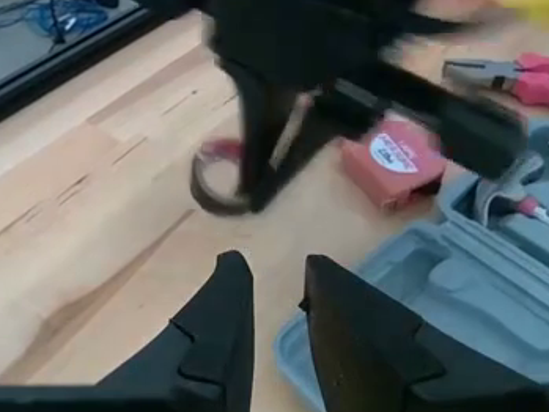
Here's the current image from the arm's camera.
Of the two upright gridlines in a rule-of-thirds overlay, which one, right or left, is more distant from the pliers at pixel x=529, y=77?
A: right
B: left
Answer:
B
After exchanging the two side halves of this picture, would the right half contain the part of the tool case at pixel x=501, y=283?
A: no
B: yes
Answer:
A
